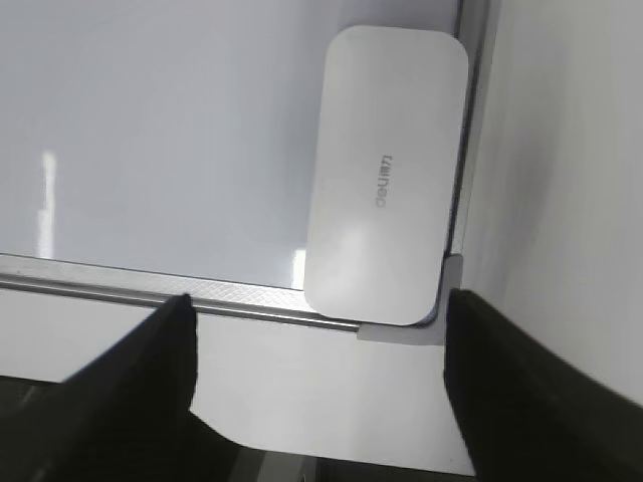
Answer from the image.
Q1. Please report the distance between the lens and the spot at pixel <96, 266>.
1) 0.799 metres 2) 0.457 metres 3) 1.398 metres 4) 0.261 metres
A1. 4

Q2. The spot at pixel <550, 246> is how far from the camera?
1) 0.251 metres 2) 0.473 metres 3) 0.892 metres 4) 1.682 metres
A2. 1

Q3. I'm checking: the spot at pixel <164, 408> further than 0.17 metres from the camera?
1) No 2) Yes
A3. 1

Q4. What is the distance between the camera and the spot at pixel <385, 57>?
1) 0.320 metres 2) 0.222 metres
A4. 2

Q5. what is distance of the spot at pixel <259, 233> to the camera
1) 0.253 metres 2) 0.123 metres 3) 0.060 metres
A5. 1

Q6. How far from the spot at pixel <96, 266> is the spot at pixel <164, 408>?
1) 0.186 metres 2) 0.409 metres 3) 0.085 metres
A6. 1

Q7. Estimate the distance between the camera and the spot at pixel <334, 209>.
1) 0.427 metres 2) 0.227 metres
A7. 2

